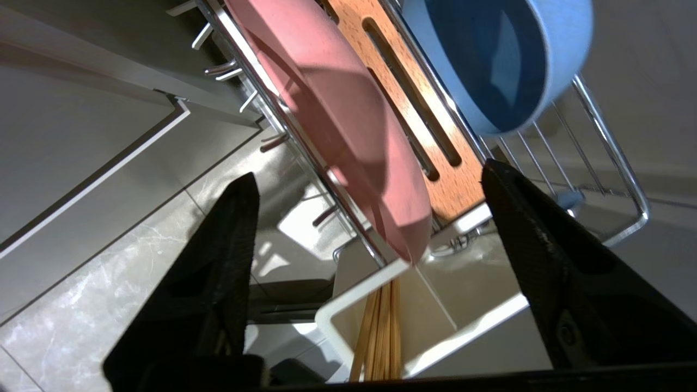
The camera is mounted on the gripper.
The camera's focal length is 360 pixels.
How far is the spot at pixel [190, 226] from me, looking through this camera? Roughly 84.6 cm.
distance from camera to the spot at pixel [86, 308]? I'd estimate 85.8 cm.
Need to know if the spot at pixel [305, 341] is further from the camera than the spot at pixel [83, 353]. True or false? false
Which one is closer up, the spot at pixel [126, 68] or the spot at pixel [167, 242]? The spot at pixel [126, 68], I think.
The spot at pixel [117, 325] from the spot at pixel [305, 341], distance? Around 56.0 cm, point to point.
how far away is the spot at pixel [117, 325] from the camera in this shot 86.6 cm, roughly.
